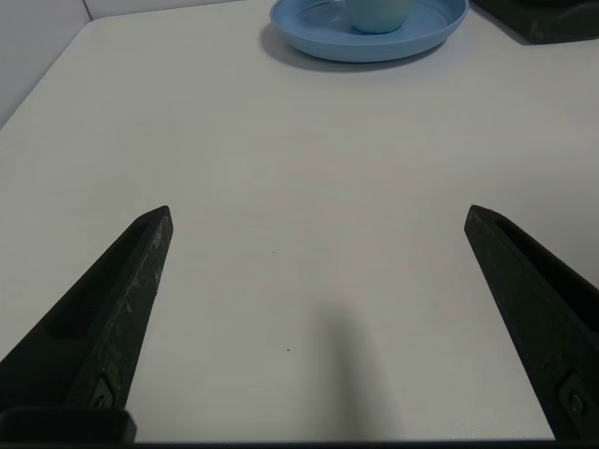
Q: What's the distance from my viewpoint to the white table at pixel (287, 163) (mm)?
A: 286mm
Q: depth from camera for pixel (248, 355)
Use mm.
A: 186mm
Q: Between the blue plate at pixel (325, 44) and pixel (231, 182), which is nearer the lens?
A: Pixel (231, 182)
Q: Of pixel (272, 115) and pixel (359, 41), which sits deeper in the scene?
A: Pixel (359, 41)
Q: How far into the scene is pixel (428, 340), counting from the camera (mm)?
A: 185mm
Q: Give the depth of pixel (181, 161) relative to the camera. Use mm.
A: 298mm
Q: Estimate the distance between the camera and pixel (284, 393). Use mm.
A: 173mm
Q: I'm wondering how far the white table at pixel (287, 163) is from pixel (231, 182). Use mm.
A: 42mm
